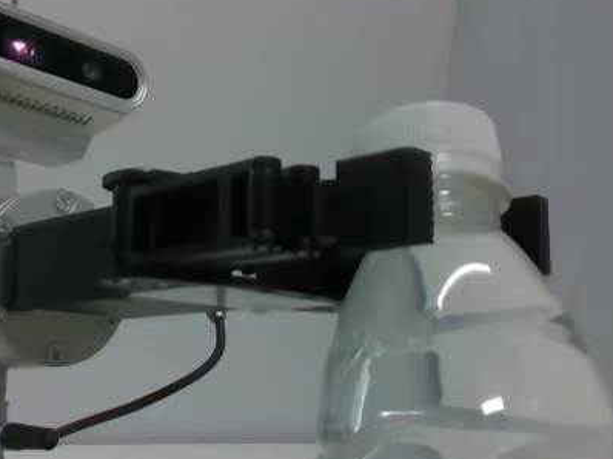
Tell me if the point at (314, 385) is nearer to the camera than 130cm. (Y/N)
Answer: Y
Could you tell me how far apart the point at (311, 120) and the point at (273, 99) really are? Use cm. Just the number.
Answer: 4.1
Please tell me the depth of the point at (273, 99) as seen from the camera. Use cm. Just the number.
Answer: 79.8
Estimate the distance that separates the point at (268, 144) and the point at (197, 45). Use cm. Just the number.
Answer: 10.3
Next, the distance between the point at (314, 385) and the point at (207, 378). Use cm. Just the number.
Answer: 10.4
I want to know how far the point at (197, 45) is from the camera. Use cm. Just the number.
Answer: 76.5
